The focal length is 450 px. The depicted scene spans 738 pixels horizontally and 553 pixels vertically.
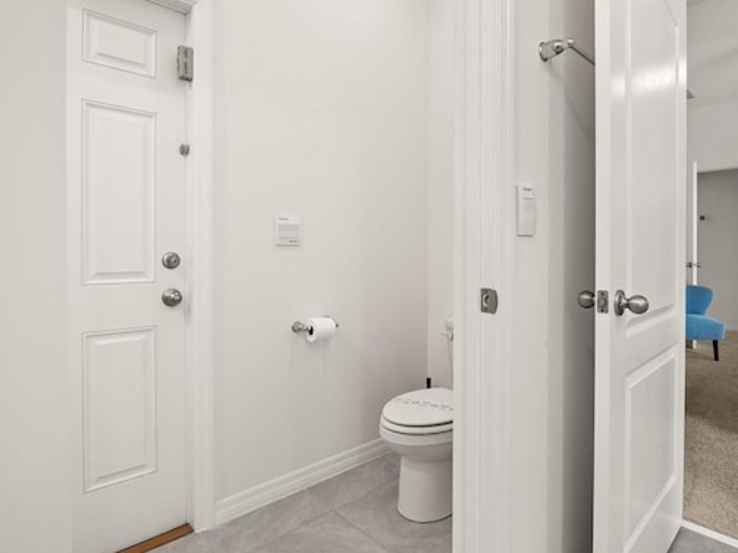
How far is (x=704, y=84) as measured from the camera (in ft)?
13.2

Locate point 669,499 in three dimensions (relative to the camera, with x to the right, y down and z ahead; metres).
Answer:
(1.05, 0.78, 1.51)

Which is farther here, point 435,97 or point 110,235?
point 435,97

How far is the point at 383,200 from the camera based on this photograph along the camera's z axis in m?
2.36

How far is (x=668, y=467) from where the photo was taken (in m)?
1.50

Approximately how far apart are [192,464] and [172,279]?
2.33 feet

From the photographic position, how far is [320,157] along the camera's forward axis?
209 cm

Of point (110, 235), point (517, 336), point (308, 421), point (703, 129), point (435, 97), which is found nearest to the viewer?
point (517, 336)

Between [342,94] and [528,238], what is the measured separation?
1.43m

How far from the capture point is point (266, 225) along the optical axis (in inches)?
74.9

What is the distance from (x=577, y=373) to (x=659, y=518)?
578 millimetres

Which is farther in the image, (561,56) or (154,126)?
(154,126)

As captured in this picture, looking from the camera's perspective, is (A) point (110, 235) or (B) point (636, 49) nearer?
(B) point (636, 49)

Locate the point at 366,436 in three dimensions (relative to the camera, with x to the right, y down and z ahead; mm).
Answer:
(-9, 819, 2320)

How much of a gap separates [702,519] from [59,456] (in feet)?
7.14

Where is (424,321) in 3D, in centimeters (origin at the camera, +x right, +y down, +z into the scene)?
(33, 26, 259)

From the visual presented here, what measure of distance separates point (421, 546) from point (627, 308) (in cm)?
113

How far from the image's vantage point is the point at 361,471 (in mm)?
2201

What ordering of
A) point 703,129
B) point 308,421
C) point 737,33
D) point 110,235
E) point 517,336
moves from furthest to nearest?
1. point 703,129
2. point 737,33
3. point 308,421
4. point 110,235
5. point 517,336

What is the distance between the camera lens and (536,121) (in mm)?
1109

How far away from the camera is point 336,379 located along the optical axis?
219cm

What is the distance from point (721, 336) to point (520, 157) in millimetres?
3803

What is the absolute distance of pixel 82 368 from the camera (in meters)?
1.56
